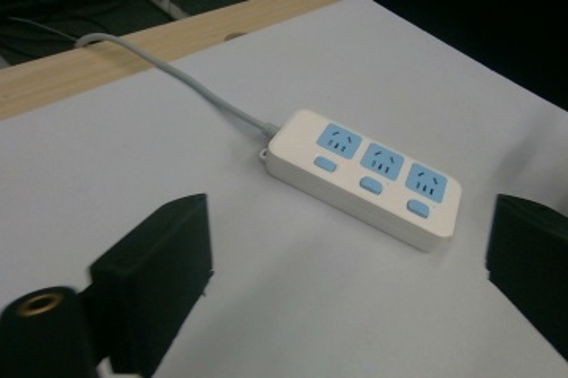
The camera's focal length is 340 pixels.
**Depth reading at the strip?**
11.4 in

